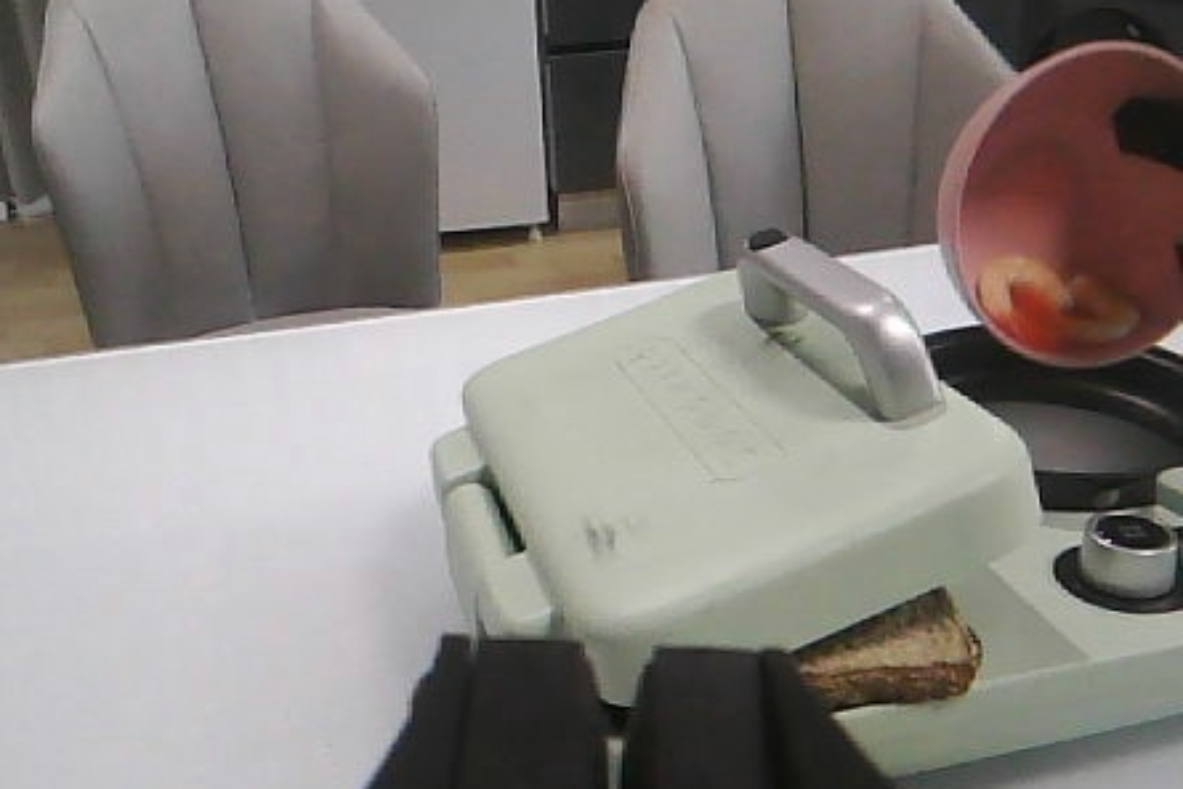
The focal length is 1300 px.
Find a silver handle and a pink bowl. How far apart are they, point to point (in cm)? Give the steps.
Silver handle: at (785, 274), depth ≈ 50.9 cm
Pink bowl: at (1040, 187), depth ≈ 58.9 cm
Gap in the image plane ≈ 13.3 cm
Depth gap = 58.9 - 50.9 = 8.0 cm
Distance = √(gap in the image plane² + depth gap²) = √(13.3² + 8.0²) = 15.5 cm
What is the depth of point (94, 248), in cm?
157.5
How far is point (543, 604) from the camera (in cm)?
44.0
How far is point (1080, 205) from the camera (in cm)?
59.0
